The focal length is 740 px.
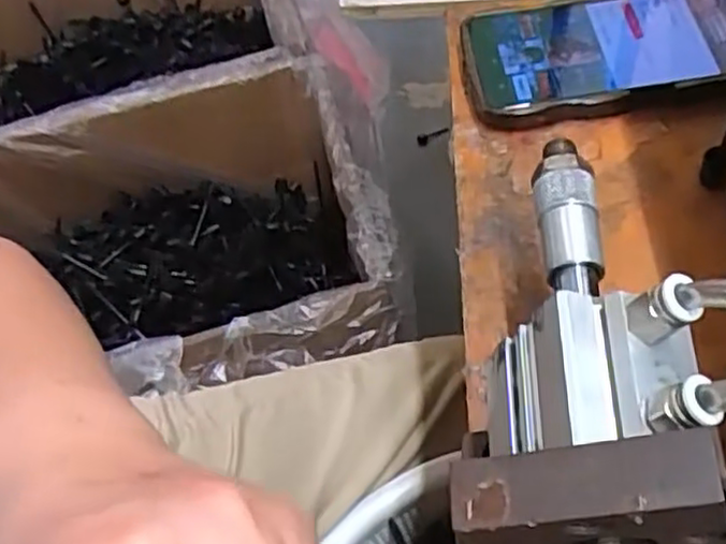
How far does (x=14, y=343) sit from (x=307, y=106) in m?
0.63

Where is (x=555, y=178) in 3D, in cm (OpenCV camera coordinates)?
(7.3, -3.5, 27.0)

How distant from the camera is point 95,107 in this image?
813 millimetres

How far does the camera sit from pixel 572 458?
0.19m

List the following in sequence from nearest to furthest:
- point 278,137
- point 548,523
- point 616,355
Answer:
1. point 548,523
2. point 616,355
3. point 278,137

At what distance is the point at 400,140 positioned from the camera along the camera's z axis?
132.9 centimetres

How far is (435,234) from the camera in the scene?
1344 millimetres

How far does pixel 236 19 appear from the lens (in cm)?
110.5

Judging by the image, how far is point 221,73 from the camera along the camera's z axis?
32.14 inches

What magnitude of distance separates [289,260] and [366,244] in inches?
9.51

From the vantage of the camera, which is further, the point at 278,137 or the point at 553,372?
the point at 278,137

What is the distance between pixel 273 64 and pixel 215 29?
0.30 metres

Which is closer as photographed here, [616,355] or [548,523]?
[548,523]

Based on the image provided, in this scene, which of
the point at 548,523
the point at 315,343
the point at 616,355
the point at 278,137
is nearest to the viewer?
the point at 548,523

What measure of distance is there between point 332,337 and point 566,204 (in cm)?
40.9

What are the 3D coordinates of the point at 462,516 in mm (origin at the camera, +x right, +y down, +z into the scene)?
(27, 66, 192)

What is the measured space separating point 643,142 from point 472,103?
9.2 centimetres

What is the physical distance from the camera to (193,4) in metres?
1.08

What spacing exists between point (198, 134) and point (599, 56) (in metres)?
0.57

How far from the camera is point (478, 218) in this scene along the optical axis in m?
0.36

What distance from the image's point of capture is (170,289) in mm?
814

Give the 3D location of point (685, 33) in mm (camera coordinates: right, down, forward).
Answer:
(171, -126, 378)

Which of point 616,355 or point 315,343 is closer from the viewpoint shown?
point 616,355
